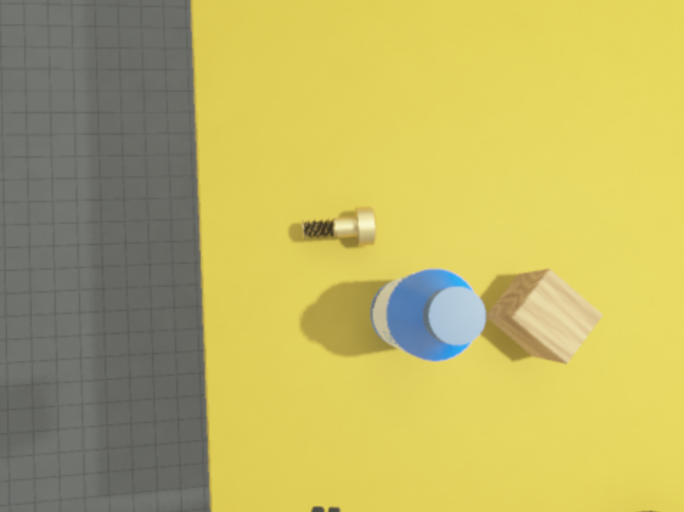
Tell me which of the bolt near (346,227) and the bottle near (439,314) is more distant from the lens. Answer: The bolt
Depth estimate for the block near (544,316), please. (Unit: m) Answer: 0.302 m
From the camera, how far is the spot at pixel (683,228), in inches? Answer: 14.6 in
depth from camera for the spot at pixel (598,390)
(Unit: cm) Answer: 34.7 cm
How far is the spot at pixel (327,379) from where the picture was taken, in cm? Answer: 33.7 cm
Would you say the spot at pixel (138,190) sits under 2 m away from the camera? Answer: Yes
